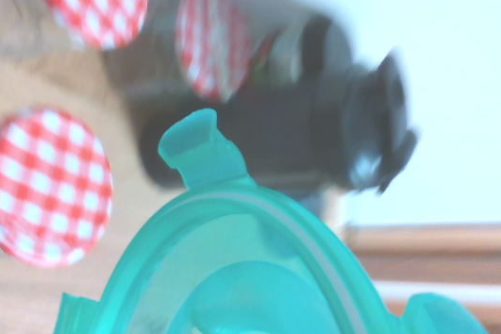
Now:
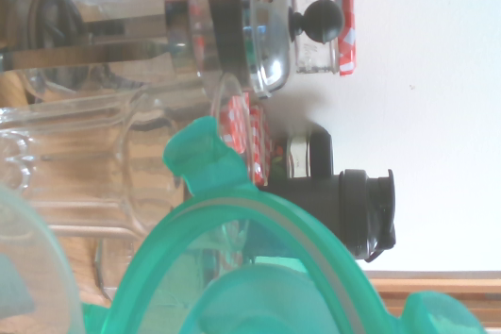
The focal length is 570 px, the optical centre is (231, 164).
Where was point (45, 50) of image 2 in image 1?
out of view
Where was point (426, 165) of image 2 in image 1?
[499, 48]
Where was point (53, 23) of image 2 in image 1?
out of view
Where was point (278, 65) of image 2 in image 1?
out of view
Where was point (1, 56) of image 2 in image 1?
out of view
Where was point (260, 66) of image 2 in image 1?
out of view
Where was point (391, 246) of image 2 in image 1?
[400, 171]
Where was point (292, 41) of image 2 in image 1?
out of view
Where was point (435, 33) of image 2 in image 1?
out of view
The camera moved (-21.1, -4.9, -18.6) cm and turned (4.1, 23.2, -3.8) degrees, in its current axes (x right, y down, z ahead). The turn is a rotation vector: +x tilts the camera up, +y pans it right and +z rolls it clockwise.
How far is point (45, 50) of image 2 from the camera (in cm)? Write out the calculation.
In image 1: out of view, so can't triangulate
Estimated depth ≈ 28.7 cm
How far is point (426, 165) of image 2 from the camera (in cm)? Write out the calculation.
In image 1: (499, 48)
Lens distortion: small
Corrected for the turn = (499, 48) rotated by (-4.1, -23.2, 3.8) degrees = (254, 108)
Parallax in x = 254 - 426 = -172 px
Pixels from centre = 254 - 231 = 23 px
Depth = (focal length · move right - pixels from centre · move ahead) / parallax = (570 · (-21.1) - 23 · (-18.6)) / (-172) = (-12027 - (-427.8)) / (-172) = -11599.2 / (-172) = 67.4 cm
